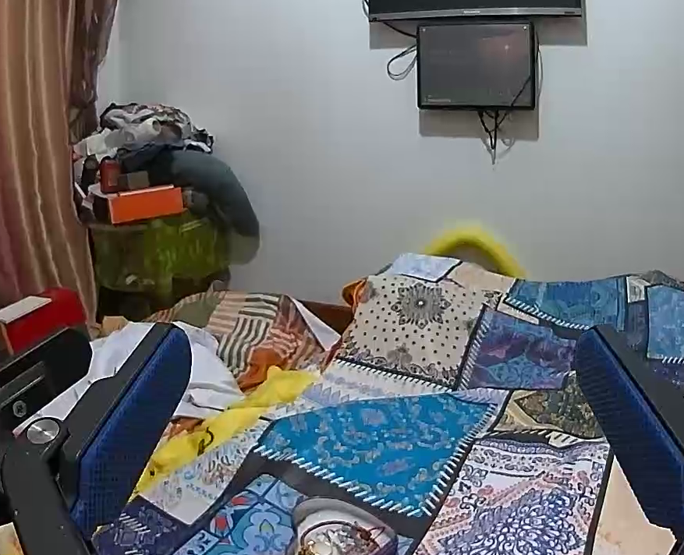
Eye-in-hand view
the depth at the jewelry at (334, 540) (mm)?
391 millimeters
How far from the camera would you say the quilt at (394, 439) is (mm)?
554 millimeters
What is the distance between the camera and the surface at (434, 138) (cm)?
159.3 centimeters
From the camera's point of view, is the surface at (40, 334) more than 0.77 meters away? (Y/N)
Y
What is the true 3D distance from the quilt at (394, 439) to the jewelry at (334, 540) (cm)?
18.3 centimeters
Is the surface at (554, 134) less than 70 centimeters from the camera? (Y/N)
N
